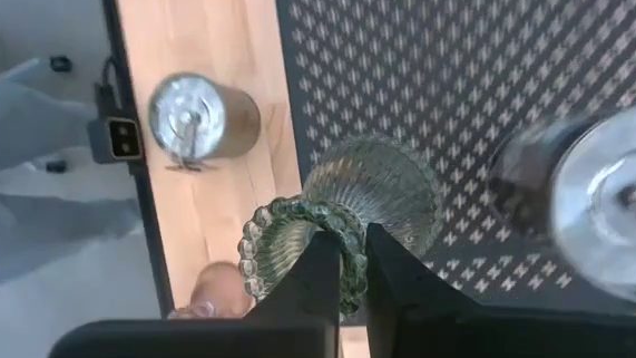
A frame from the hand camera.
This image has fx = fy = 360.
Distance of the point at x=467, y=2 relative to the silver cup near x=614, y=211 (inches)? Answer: 5.7 in.
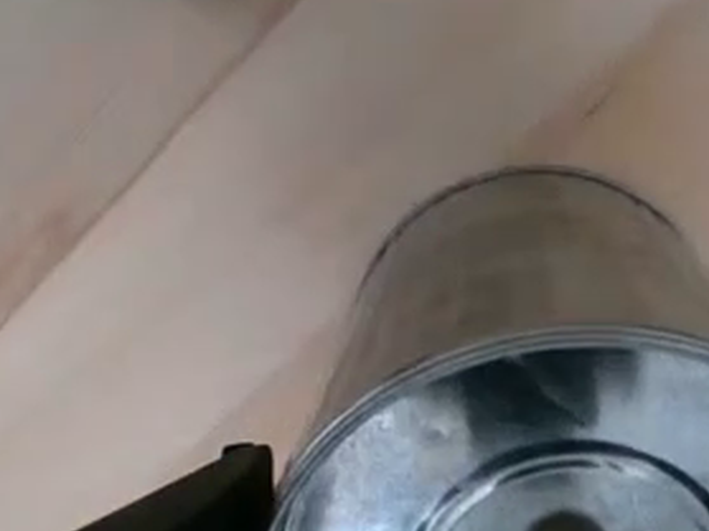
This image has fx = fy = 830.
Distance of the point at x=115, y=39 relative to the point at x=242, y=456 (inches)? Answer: 3.8 in.
